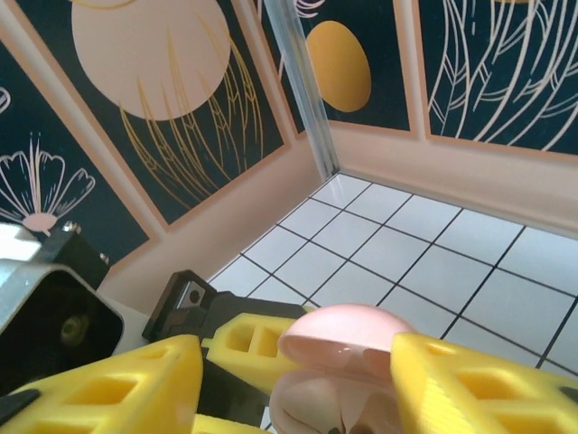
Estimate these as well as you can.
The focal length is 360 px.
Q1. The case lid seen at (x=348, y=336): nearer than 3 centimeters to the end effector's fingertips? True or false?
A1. True

